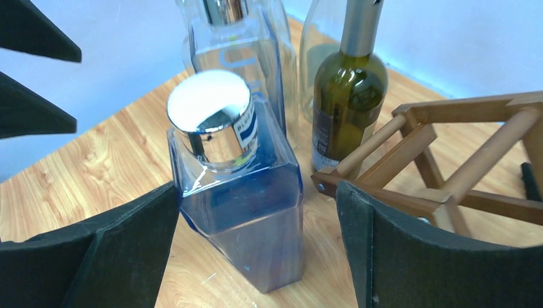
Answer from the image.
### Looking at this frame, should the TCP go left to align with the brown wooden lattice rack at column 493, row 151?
No

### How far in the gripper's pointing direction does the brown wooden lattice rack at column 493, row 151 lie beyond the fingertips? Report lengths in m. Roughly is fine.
0.03

